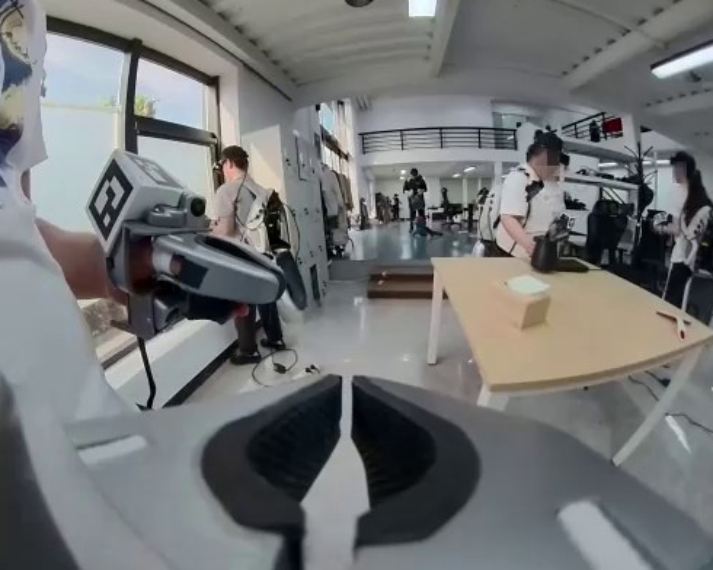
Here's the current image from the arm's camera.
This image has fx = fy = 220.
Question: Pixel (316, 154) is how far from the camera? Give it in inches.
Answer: 89.6

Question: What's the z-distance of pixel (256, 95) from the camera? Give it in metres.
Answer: 1.664

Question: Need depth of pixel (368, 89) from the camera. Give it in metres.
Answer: 2.166

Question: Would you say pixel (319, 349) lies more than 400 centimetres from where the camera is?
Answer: no

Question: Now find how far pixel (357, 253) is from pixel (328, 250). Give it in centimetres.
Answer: 48.0

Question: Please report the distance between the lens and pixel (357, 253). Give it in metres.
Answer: 3.570

